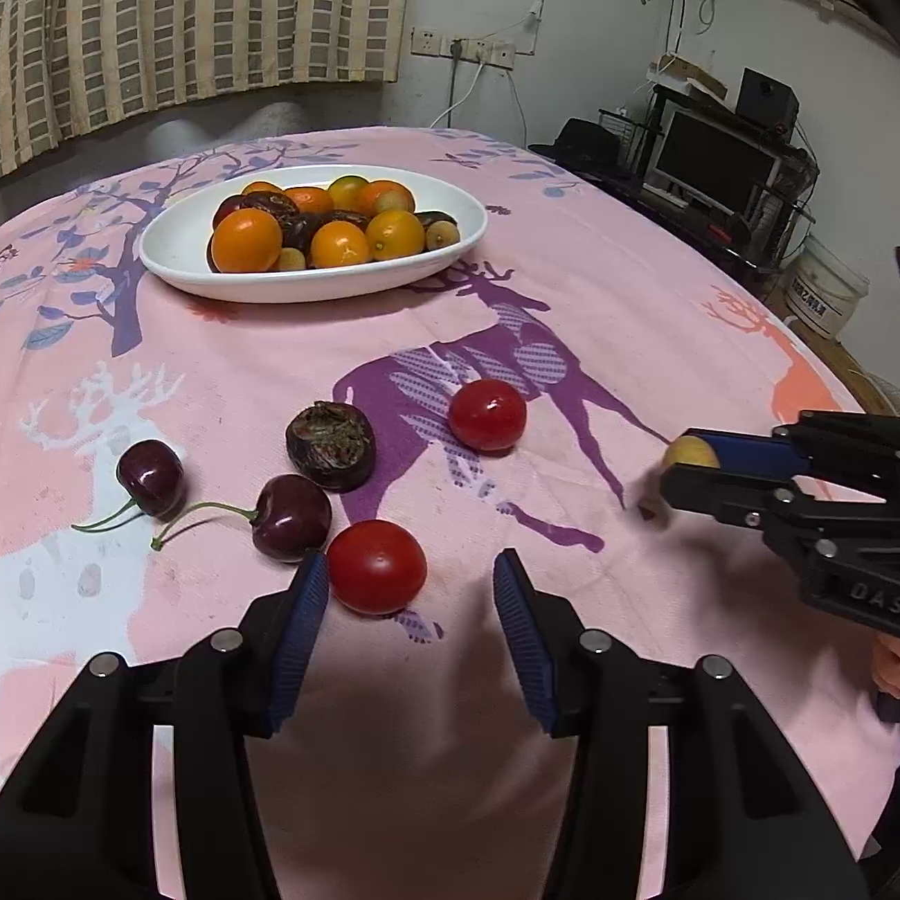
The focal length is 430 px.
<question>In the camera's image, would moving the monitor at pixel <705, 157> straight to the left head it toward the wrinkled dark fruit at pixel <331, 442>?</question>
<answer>yes</answer>
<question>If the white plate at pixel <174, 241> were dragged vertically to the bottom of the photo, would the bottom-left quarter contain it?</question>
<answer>yes</answer>
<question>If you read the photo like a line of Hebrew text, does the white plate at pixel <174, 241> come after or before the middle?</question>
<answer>after</answer>
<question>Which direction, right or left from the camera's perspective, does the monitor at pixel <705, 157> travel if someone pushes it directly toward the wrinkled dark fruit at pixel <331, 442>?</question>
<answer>left</answer>
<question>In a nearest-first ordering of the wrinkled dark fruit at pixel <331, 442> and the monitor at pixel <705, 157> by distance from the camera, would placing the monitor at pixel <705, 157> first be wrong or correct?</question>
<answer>wrong</answer>
